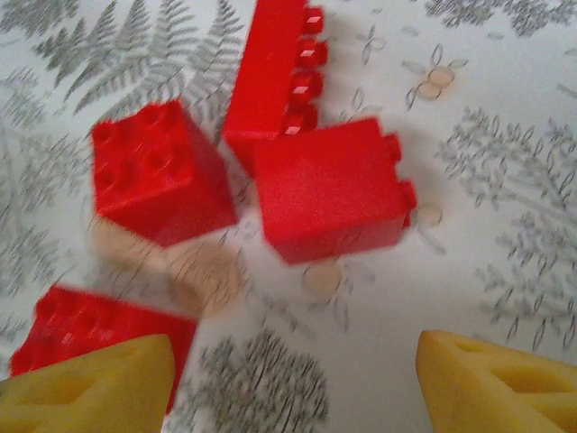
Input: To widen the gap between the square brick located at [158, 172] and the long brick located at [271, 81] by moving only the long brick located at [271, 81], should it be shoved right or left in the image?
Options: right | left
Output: right
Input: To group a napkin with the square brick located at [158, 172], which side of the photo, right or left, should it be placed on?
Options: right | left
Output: left
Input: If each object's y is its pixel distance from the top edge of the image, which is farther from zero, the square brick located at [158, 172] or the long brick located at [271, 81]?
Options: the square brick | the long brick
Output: the square brick
